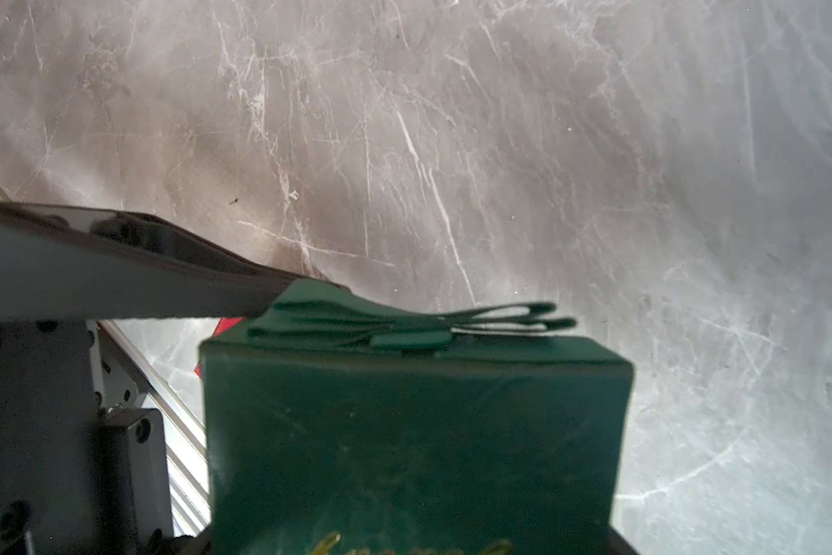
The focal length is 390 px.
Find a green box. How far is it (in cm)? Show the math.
Pixel: (412, 477)
Opposite edges: (210, 472), (615, 474)
Size in pixels = sqrt((615 - 210)^2 + (474 - 472)^2) = 405 px
Physical size: about 7.9 cm
Depth = focal length * physical size / size in pixels = 390 * 7.9 / 405 = 7.6 cm
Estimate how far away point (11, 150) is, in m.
0.39
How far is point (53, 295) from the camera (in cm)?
7.7
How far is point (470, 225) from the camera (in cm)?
23.6
